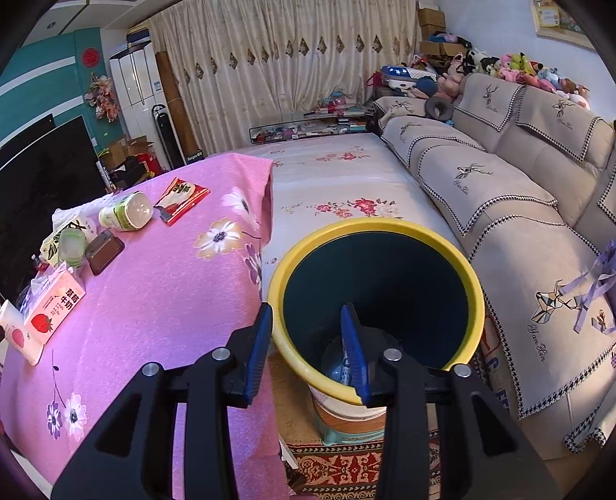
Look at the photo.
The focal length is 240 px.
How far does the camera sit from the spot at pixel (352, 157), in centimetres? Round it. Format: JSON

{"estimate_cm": 167}

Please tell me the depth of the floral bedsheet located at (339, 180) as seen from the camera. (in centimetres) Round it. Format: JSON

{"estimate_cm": 141}

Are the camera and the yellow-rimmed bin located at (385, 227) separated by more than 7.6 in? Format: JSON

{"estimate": true}

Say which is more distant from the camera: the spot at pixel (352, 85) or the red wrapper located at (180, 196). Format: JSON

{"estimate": "spot at pixel (352, 85)"}

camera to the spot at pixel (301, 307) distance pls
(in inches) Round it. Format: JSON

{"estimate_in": 12}

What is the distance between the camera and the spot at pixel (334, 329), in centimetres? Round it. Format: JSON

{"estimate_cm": 42}

